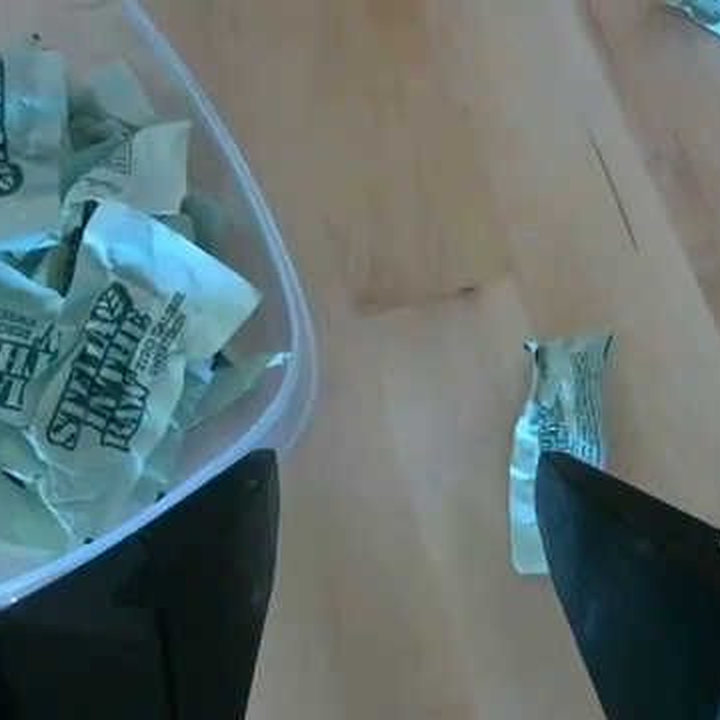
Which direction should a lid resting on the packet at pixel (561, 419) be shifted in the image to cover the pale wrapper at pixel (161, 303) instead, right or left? left
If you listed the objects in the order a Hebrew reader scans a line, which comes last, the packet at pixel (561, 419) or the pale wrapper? the pale wrapper
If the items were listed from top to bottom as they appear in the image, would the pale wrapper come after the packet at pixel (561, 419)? no
